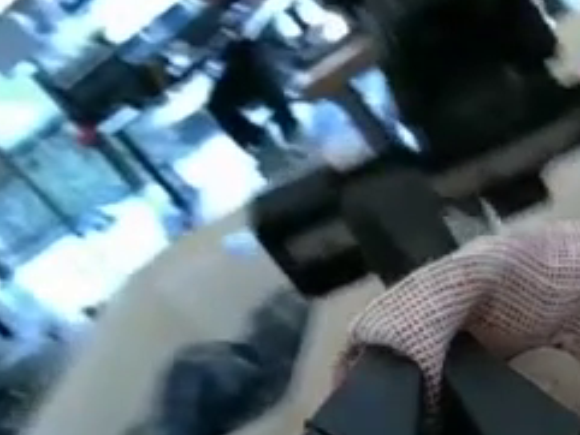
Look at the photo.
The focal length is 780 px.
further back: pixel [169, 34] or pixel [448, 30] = pixel [169, 34]
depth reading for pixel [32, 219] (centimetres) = 453
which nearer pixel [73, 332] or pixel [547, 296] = pixel [547, 296]
